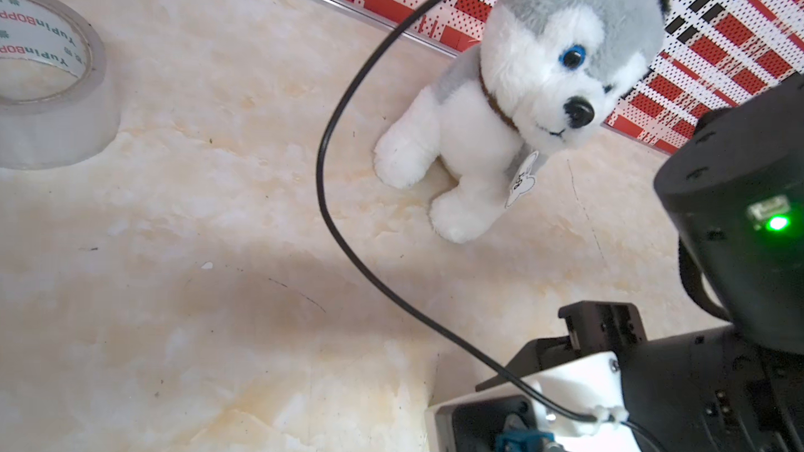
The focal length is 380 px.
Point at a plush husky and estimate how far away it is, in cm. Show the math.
Location: (526, 87)
Endpoints: (477, 44), (593, 133)
Span in pixels = √((593 - 477)² + (133 - 44)²) = 146 px
True span ≈ 9.9 cm
Distance from the camera = focal length · true span / span in pixels = 380 · 9.9 / 146 = 25.8 cm
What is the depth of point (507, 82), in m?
0.255
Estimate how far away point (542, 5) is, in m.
0.225
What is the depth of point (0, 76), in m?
0.246
